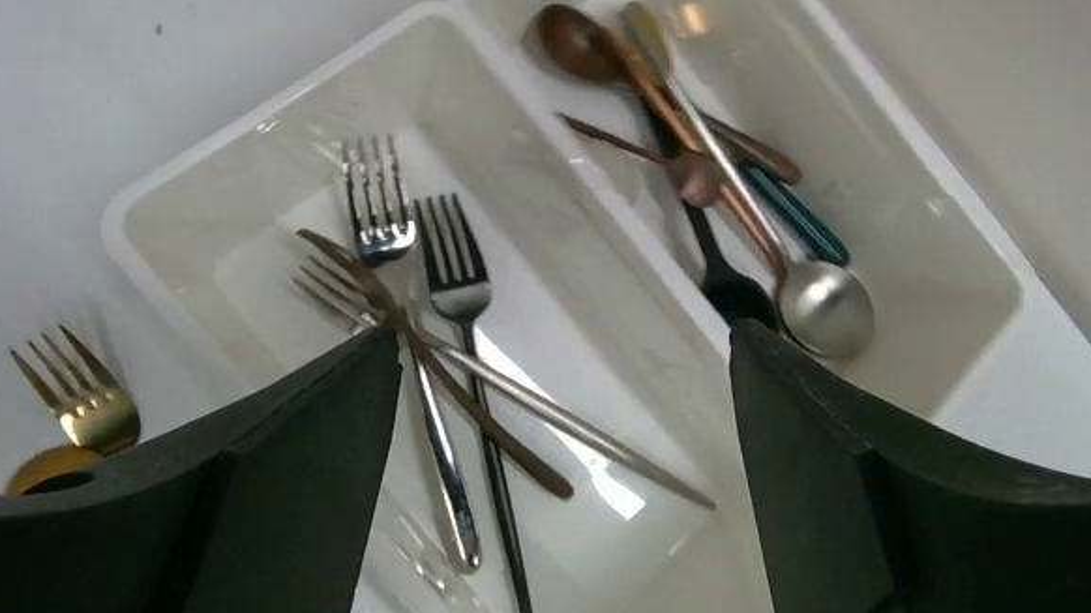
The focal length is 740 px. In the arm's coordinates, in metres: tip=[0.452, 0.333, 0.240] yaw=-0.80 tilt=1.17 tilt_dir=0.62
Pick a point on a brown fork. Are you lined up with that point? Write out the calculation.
Brown fork: pixel (92, 407)
Spot straight below the gripper: (434, 399)
Offset right in the image ≈ -0.132 m
Offset up in the image ≈ -0.004 m
Image right, in the arm's axes = (cos(yaw), sin(yaw)) = (cos(-0.80), sin(-0.80)) = (0.697, -0.717)
Image up, in the arm's axes = (-sin(yaw), cos(yaw)) = (0.717, 0.697)
Move = offset right * image right + offset up * image up = -0.132 * (0.697, -0.717) + (-0.004) * (0.717, 0.697) = (-0.095, 0.092) m
Goal = tip + move = (0.452, 0.333) + (-0.095, 0.092) = (0.357, 0.425) m
Length of the move = sqrt((-0.095)^2 + 0.092^2) = 0.132 m
Lined up (within 0.02 m)? 0.132 >= 0.02, so no
